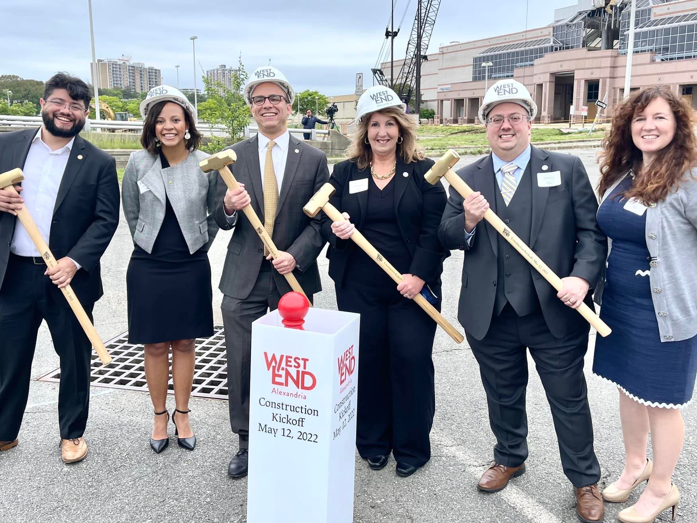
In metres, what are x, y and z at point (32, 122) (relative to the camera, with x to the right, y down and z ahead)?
(-11.78, -5.19, 22.02)

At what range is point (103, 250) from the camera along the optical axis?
3.66 m

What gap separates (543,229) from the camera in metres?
3.05

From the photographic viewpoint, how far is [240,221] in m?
3.58

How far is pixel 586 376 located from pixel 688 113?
8.57ft

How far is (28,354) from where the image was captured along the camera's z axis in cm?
361

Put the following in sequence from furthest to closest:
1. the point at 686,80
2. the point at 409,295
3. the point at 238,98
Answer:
the point at 686,80, the point at 238,98, the point at 409,295

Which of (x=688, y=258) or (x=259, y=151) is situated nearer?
(x=688, y=258)

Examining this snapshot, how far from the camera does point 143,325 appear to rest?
360cm

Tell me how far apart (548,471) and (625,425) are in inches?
20.9

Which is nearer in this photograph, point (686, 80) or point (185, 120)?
point (185, 120)

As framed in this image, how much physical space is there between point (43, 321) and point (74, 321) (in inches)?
98.7

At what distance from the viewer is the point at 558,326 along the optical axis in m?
3.07

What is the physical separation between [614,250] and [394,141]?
4.27ft

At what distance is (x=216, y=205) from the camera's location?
367 centimetres

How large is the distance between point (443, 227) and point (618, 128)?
39.4 inches

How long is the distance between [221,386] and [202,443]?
0.85m

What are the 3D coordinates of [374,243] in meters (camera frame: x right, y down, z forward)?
(0.15, -0.10, 3.40)

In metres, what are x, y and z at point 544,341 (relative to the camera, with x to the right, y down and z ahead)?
(1.02, 0.42, 3.12)

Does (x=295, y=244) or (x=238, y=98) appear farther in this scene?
(x=238, y=98)

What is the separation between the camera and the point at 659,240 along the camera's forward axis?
2774mm

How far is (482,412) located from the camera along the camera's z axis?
163 inches

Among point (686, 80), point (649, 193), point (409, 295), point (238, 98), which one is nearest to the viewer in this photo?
point (649, 193)
